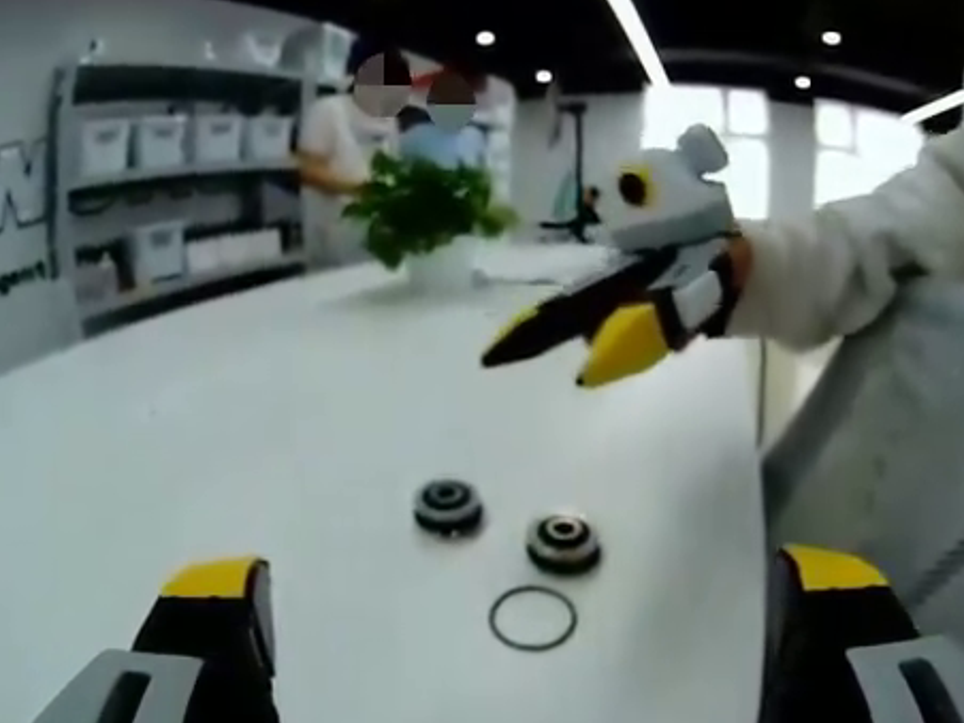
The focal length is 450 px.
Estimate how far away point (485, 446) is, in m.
0.37
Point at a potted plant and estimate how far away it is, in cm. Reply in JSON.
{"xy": [421, 210], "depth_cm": 84.2}
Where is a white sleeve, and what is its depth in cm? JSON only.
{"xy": [824, 276], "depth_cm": 26.8}
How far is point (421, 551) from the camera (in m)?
0.25
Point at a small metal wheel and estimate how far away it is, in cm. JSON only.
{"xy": [561, 542], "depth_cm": 23.6}
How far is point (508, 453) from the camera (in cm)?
36.1
